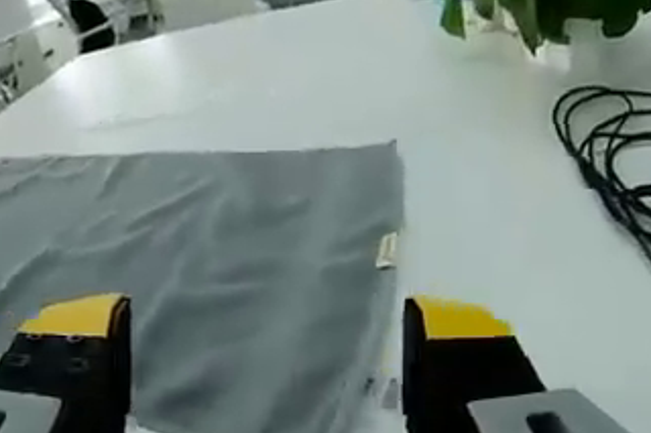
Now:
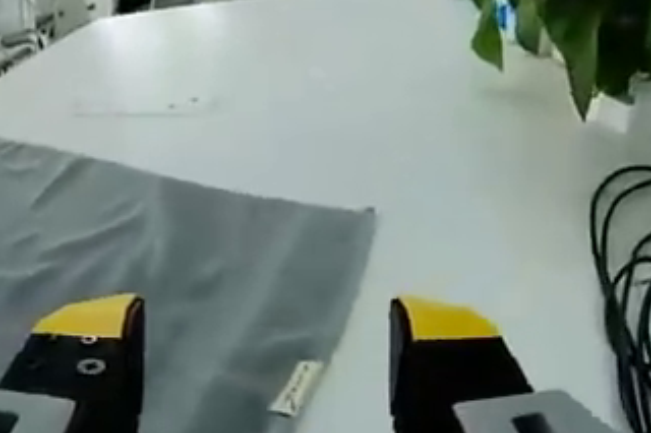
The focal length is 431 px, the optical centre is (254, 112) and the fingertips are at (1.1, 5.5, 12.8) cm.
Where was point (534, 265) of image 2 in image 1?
[519, 156]
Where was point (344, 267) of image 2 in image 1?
[390, 174]
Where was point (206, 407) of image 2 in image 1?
[326, 283]
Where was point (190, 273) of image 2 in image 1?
[276, 205]
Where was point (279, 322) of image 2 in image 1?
[358, 217]
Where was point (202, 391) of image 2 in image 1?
[319, 273]
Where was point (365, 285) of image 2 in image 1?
[409, 183]
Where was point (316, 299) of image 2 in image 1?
[379, 196]
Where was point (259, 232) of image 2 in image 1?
[319, 169]
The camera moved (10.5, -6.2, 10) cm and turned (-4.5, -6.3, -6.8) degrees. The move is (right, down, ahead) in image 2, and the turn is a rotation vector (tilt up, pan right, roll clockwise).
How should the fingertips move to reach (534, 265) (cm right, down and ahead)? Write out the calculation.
In image 1: (519, 156)
Lens distortion: too large to triangulate
Depth ≈ 24.6 cm
Right of the camera ≈ 20.0 cm
Down from the camera ≈ 11.0 cm
Offset = (right, down, depth) - fingertips = (20.0, 11.0, 24.6) - (1.1, 5.5, 12.8) = (18.9, 5.5, 11.8) cm
Between the fingers? no
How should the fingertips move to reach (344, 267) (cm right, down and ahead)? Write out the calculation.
In image 1: (390, 174)
Lens distortion: small
Corrected for the turn = (390, 174) rotated by (4.5, 6.3, 6.8) degrees = (436, 161)
Parallax in y = 161 - 267 = -106 px
Pixels from centre = 161 - 112 = 49 px
Depth = (focal length * move down - pixels from centre * move ahead) / parallax = (431 * (-6.2) - 49 * 10) / (-106) = (-2672.2 - 490) / (-106) = -3162.2 / (-106) = 29.8 cm
Right of the camera ≈ 6.6 cm
Down from the camera ≈ 11.4 cm
Offset = (right, down, depth) - fingertips = (6.6, 11.4, 29.8) - (1.1, 5.5, 12.8) = (5.5, 5.9, 17.0) cm
Between the fingers? no
